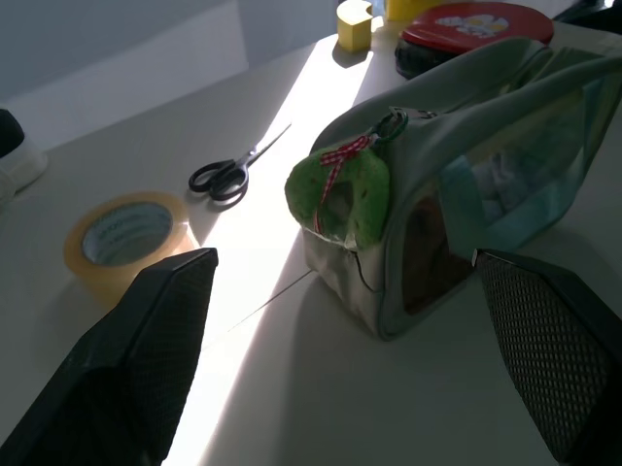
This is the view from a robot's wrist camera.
**Question:** Verify: the spot at (481, 135) has smaller depth from the camera than the spot at (247, 315).
A. Yes B. No
**Answer:** A. Yes

**Question:** Which one is deeper in the image, the spot at (550, 363) or the spot at (321, 219)?
A. the spot at (550, 363) B. the spot at (321, 219)
**Answer:** B. the spot at (321, 219)

**Question:** The spot at (384, 264) and the spot at (555, 404): which is further from the camera?
A. the spot at (555, 404) B. the spot at (384, 264)
**Answer:** B. the spot at (384, 264)

**Question:** What's the distance to the spot at (508, 221) from the camera position?
A. 30 centimetres B. 14 centimetres C. 20 centimetres
**Answer:** A. 30 centimetres

